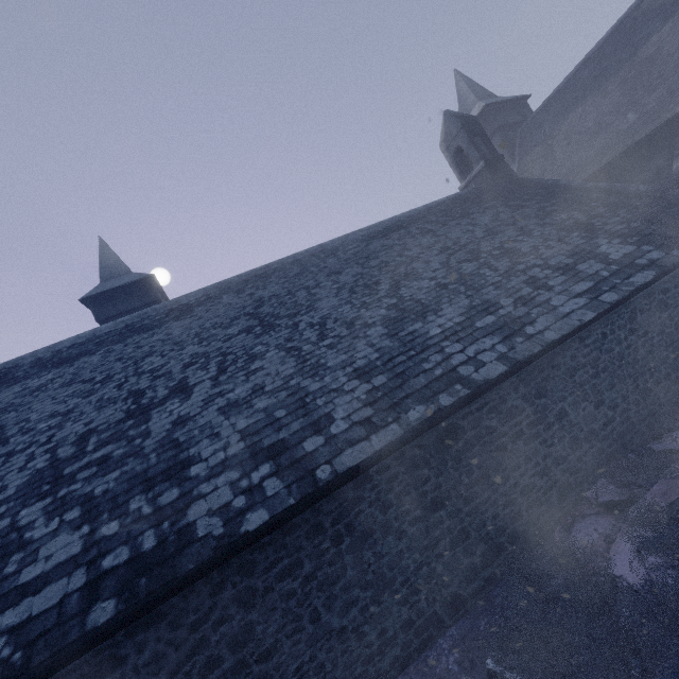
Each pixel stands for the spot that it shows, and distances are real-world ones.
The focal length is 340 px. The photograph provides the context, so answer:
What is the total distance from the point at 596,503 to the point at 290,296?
861 cm

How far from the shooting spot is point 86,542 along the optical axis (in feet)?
16.4

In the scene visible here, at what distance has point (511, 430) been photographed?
6.30 m

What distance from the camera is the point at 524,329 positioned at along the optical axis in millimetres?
7227

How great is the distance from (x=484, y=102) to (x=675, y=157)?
42.7 ft

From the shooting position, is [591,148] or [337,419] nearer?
[337,419]

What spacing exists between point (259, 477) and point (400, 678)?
3.47 meters

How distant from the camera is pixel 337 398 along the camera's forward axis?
21.4 ft

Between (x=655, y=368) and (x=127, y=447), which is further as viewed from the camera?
(x=655, y=368)

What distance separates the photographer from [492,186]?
15445 millimetres

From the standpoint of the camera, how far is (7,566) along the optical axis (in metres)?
4.92

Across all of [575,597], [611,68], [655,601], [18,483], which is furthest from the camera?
[611,68]

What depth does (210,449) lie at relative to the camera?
237 inches

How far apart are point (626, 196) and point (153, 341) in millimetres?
16551

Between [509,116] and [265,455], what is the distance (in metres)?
27.5

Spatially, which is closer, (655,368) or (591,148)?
(655,368)

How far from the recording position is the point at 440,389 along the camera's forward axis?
624cm

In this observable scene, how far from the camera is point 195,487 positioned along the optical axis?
545 centimetres

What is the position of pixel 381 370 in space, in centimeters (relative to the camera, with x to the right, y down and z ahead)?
(85, 64, 693)

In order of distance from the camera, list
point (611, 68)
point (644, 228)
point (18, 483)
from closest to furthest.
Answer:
point (18, 483) → point (644, 228) → point (611, 68)

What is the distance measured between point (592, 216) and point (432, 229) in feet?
16.7

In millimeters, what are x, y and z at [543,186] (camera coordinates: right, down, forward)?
(8647, -6491, 14375)

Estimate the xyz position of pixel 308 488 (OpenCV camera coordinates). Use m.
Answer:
(-0.47, 2.23, 5.09)
